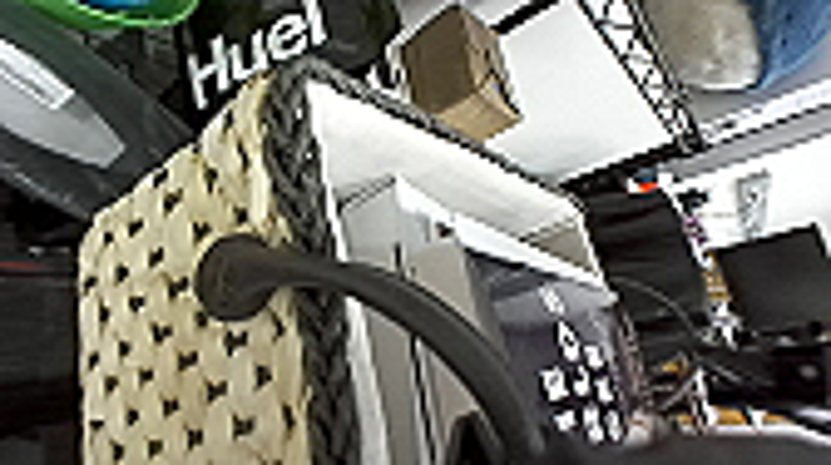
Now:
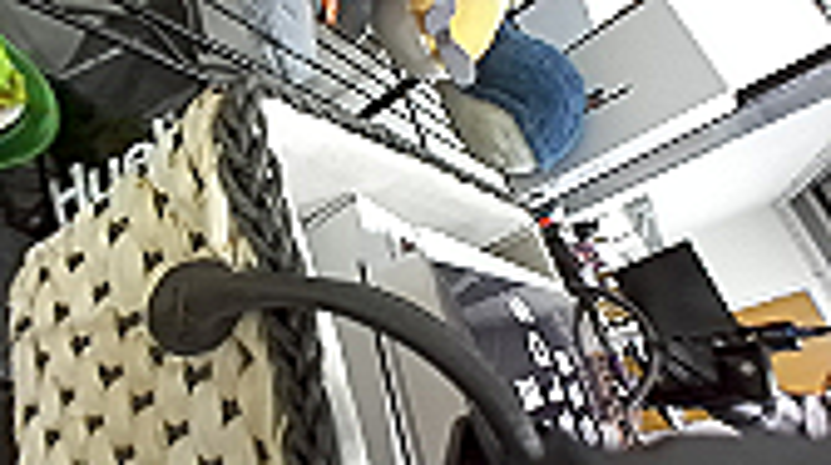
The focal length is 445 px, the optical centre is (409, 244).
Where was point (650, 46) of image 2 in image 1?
out of view
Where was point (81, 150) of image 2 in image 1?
[224, 22]
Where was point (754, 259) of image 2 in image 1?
out of view
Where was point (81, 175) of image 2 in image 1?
[223, 49]
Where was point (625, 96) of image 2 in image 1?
out of view
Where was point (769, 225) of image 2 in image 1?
out of view
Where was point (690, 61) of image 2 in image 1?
out of view
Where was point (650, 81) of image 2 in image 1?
out of view
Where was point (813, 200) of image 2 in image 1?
out of view
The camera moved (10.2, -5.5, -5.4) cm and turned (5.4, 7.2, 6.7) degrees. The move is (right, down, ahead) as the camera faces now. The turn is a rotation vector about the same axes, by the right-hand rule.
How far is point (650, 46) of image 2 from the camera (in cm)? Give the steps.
Match in image 1: out of view, so can't triangulate
Depth by eye ~ 51.9 cm
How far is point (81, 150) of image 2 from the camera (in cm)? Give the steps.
Match in image 1: (224, 22)
Lens distortion: small
Corrected for the turn = (224, 22) rotated by (-5.4, -7.2, -6.7) degrees = (140, 86)
Disparity in y = 86 - 150 = -64 px
Pixels from centre = 86 - 244 = -158 px
Depth = (focal length * move down - pixels from centre * move ahead) / disparity = (445 * (-5.5) - (-158) * (-5.4)) / (-64) = (-2447.5 - 853.2) / (-64) = -3300.7 / (-64) = 51.6 cm
